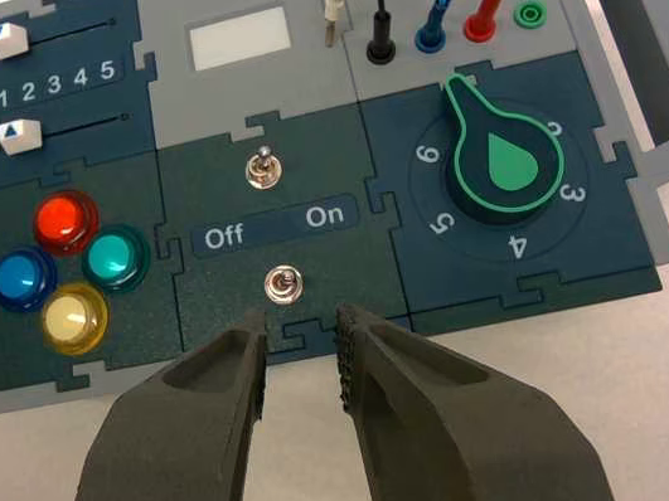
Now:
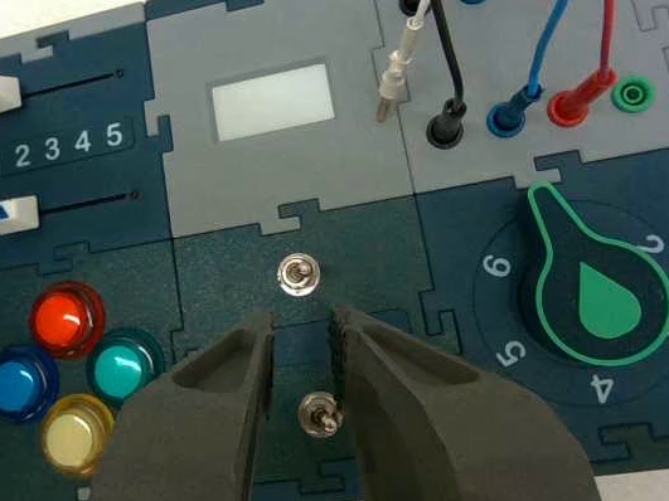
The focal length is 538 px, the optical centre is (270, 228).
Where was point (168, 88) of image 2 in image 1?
[152, 31]
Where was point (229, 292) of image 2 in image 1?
[205, 190]
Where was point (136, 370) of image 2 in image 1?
[125, 258]
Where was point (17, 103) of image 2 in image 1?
[24, 48]
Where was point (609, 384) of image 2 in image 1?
[523, 242]
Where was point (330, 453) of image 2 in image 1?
[292, 318]
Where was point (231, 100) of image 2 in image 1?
[205, 38]
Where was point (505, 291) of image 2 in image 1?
[436, 173]
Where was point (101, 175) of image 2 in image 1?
[96, 103]
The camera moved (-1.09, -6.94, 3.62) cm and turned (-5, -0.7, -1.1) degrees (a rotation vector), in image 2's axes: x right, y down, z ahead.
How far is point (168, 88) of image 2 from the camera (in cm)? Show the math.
Same point in image 1: (152, 31)
Lens distortion: small
With the camera's turn undone = (152, 31) rotated by (5, 0.7, 1.1) degrees = (159, -26)
Shift in y = -26 − 88 = -114 px
Pixels from centre = -26 − 228 = -254 px
Depth = (focal length × move down − pixels from centre × move ahead) / shift = (538 × (-6.94) − (-254) × 3.62) / (-114) = (-3733.72 − (-919.48)) / (-114) = -2814.24 / (-114) = 24.7 cm
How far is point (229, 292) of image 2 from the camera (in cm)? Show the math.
Same point in image 1: (205, 190)
Lens distortion: small
With the camera's turn undone = (205, 190) rotated by (5, 0.7, 1.1) degrees = (212, 141)
Shift in y = 141 − 292 = -151 px
Pixels from centre = 141 − 228 = -87 px
Depth = (focal length × move down − pixels from centre × move ahead) / shift = (538 × (-6.94) − (-87) × 3.62) / (-151) = (-3733.72 − (-314.94)) / (-151) = -3418.78 / (-151) = 22.6 cm
